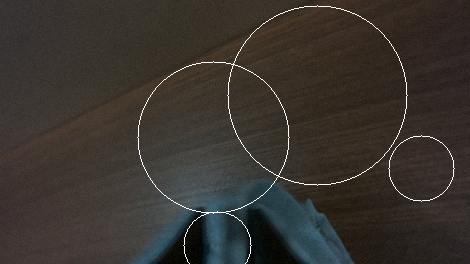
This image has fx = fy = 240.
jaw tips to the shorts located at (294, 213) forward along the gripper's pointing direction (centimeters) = 5.5
